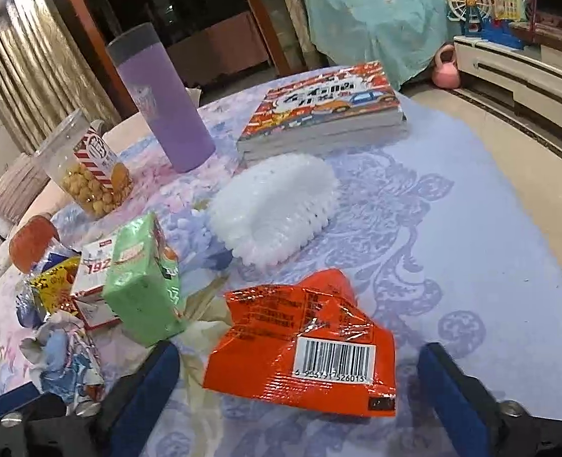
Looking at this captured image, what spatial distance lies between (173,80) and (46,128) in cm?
276.9

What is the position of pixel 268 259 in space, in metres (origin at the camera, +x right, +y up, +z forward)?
(-0.007, -0.018, 0.178)

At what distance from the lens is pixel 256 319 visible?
10.6cm

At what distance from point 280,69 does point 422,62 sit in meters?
1.391

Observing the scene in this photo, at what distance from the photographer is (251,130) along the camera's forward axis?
1.018ft

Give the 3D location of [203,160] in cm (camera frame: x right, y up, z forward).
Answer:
(-9.8, 8.6, 37.6)

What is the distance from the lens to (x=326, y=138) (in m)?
0.271

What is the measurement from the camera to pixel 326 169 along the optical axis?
7.69 inches

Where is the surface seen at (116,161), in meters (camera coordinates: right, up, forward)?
(-0.241, 0.102, 0.404)

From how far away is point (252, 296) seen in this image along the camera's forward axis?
4.61 inches

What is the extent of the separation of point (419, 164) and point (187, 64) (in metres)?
3.799

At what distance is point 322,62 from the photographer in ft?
7.281

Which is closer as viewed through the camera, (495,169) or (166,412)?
(166,412)

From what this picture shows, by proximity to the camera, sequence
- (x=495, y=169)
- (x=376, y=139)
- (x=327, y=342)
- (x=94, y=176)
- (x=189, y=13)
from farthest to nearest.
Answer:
(x=189, y=13) > (x=94, y=176) > (x=376, y=139) > (x=495, y=169) > (x=327, y=342)

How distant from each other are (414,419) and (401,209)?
0.128 meters

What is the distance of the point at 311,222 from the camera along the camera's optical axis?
0.190 meters

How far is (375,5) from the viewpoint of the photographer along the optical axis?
1.397 m

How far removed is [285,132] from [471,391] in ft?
0.840

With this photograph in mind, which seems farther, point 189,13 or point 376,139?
point 189,13

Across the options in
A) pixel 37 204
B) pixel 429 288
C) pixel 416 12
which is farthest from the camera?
pixel 37 204

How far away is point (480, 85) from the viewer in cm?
126.9

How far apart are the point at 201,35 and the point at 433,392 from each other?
386.9cm

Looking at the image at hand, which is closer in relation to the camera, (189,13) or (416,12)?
(416,12)
